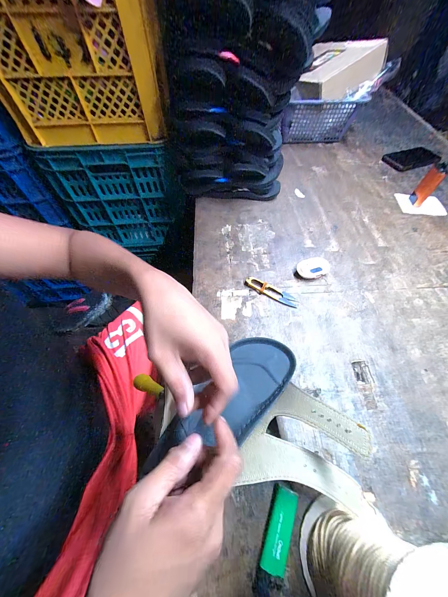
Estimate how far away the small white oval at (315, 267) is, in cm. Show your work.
Opposite edges: (295, 271), (330, 265)
Actual size ≈ 6.8 cm
Size in the image = √((330 − 295)² + (271 − 265)²) = 36 px
Focal length ≈ 210 px
Depth = focal length × actual size / size in the image = 210 × 6.8 / 36 = 39.7 cm
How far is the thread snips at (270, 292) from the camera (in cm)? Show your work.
Opposite edges: (245, 280), (297, 304)
Actual size ≈ 10.6 cm
Size in the image = √((297 − 245)² + (304 − 280)²) = 57 px
Depth = focal length × actual size / size in the image = 210 × 10.6 / 57 = 39.1 cm
